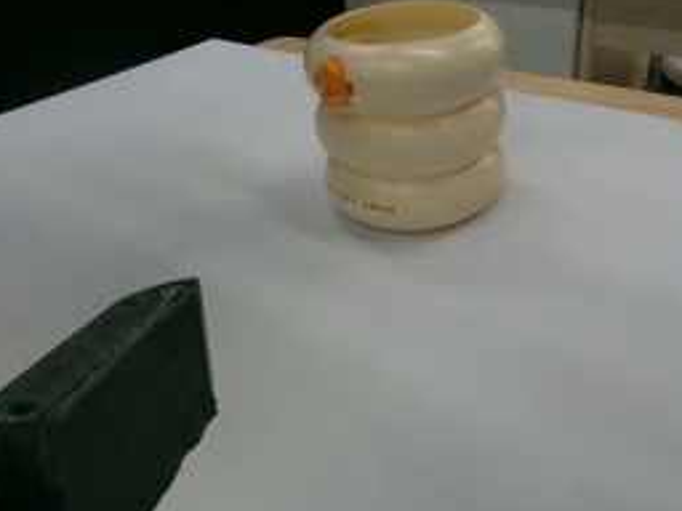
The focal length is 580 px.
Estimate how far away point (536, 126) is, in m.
0.41
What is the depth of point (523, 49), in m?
1.54
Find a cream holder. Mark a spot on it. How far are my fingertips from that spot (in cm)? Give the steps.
Where the fingertips would meet: pixel (468, 296), depth ≈ 11.2 cm
Cream holder: pixel (406, 57), depth ≈ 25.7 cm
Ahead = object depth - fingertip depth = 25.7 - 11.2 = 14.5 cm
Right of the fingertips ≈ -1.6 cm
Down from the fingertips ≈ -9.8 cm
Distance = √(ahead² + right² + down²) = √(14.5² + (-1.6)² + (-9.8)²) = 17.6 cm
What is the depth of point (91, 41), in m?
1.14
